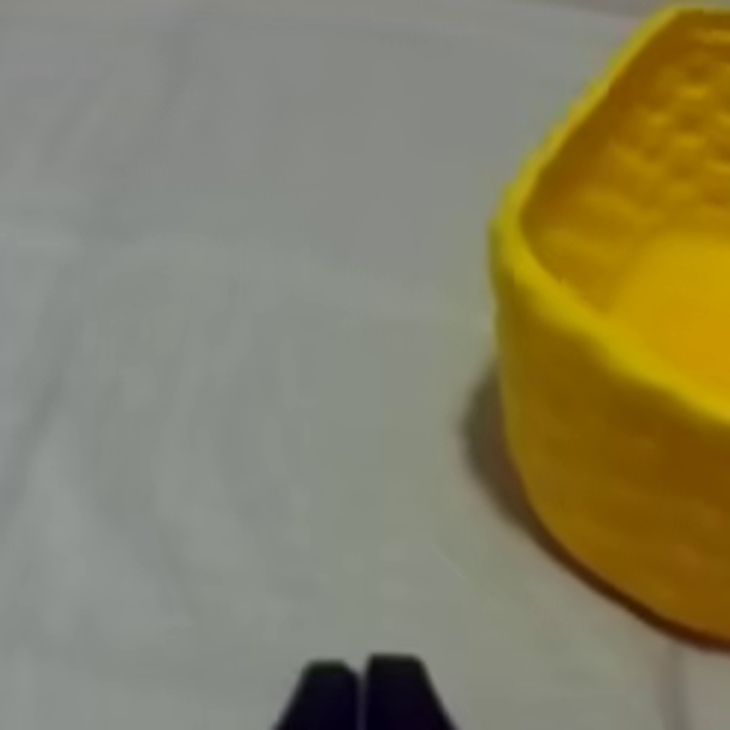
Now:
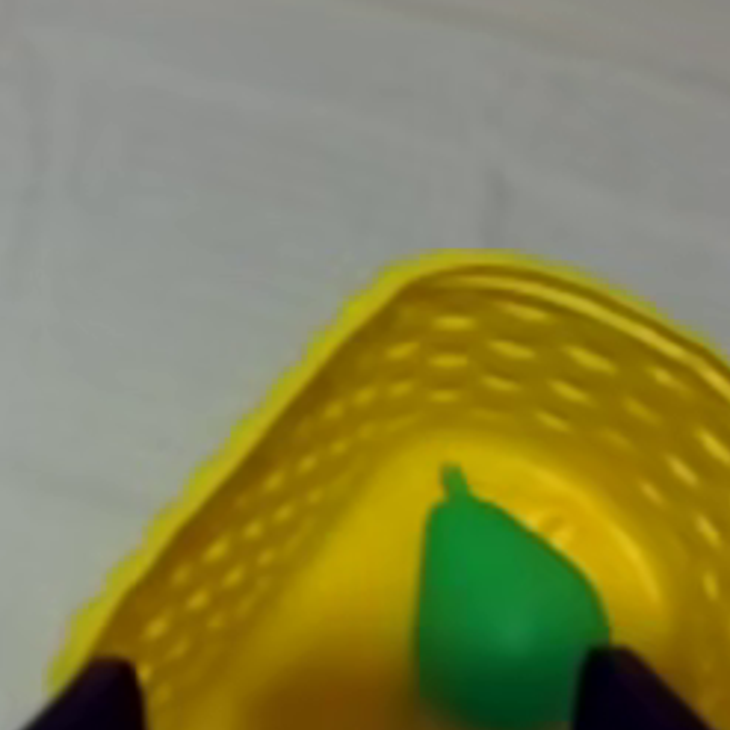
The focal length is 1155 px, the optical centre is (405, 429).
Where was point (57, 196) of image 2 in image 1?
[300, 108]
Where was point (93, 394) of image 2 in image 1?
[372, 229]
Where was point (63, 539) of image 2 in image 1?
[372, 327]
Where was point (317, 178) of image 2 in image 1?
[515, 96]
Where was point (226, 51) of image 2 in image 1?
[412, 24]
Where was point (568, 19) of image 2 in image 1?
[670, 1]
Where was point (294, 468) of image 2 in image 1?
[603, 194]
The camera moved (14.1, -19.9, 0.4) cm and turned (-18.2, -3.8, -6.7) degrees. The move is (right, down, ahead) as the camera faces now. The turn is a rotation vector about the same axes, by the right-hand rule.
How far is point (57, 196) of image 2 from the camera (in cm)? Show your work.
Match in image 1: (300, 108)
Lens distortion: too large to triangulate
Estimated depth: about 41.4 cm
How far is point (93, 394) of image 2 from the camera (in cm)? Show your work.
Match in image 1: (372, 229)
Lens distortion: too large to triangulate
Estimated depth: about 39.1 cm
